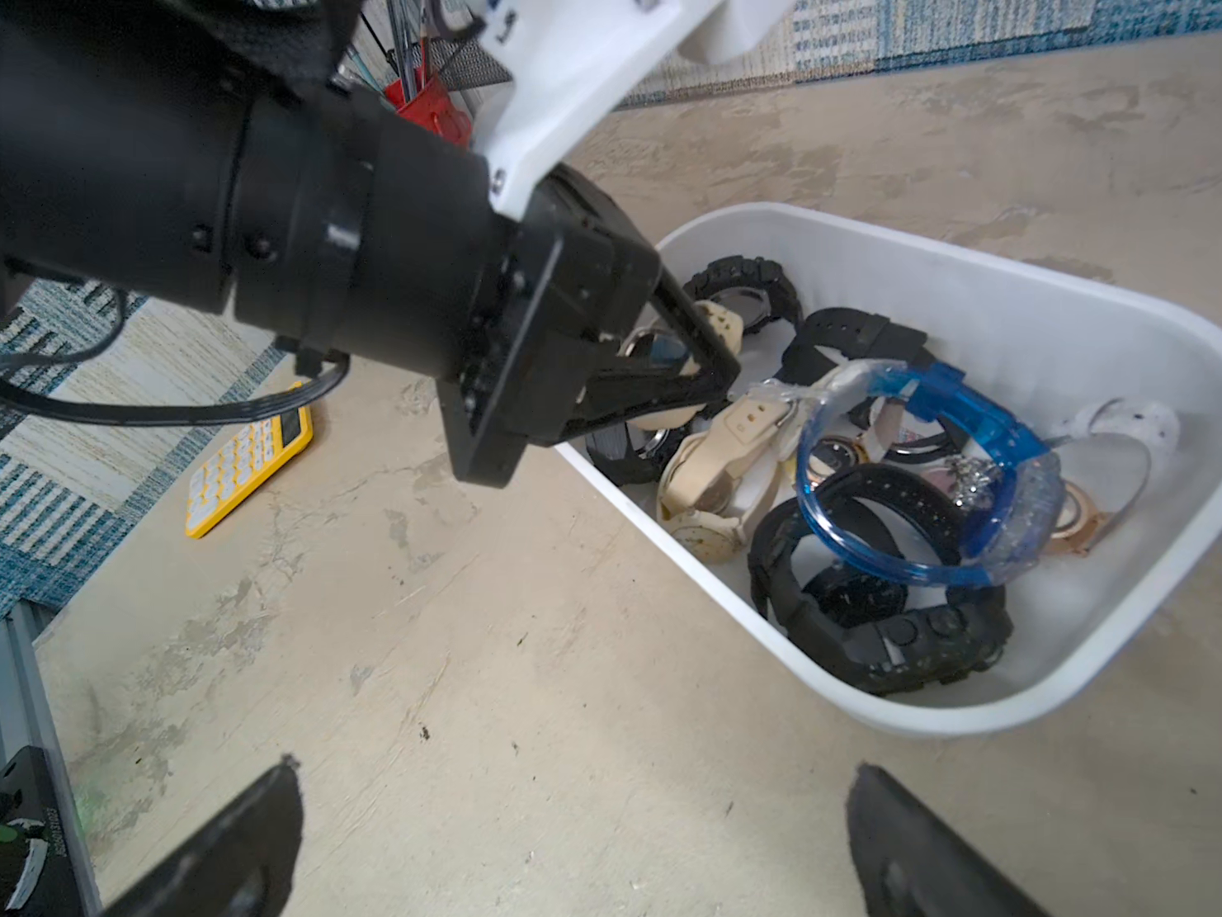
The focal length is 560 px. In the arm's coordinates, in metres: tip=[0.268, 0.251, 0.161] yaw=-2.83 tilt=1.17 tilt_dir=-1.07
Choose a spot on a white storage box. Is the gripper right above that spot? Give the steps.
White storage box: pixel (1055, 343)
Spot straight below the gripper: (745, 891)
Offset right in the image ≈ 0.155 m
Offset up in the image ≈ 0.155 m
Image right, in the arm's axes = (cos(yaw), sin(yaw)) = (cos(-2.83), sin(-2.83)) = (-0.952, -0.307)
Image up, in the arm's axes = (-sin(yaw), cos(yaw)) = (0.307, -0.952)
Move = offset right × image right + offset up × image up = 0.155 × (-0.952, -0.307) + 0.155 × (0.307, -0.952) = (-0.100, -0.195) m
New position = tip + move = (0.268, 0.251) + (-0.100, -0.195) = (0.168, 0.056) m
Distance to move = √((-0.100)² + (-0.195)²) = 0.219 m
Lined up (within 0.02 m)? 0.219 ≥ 0.02, so no
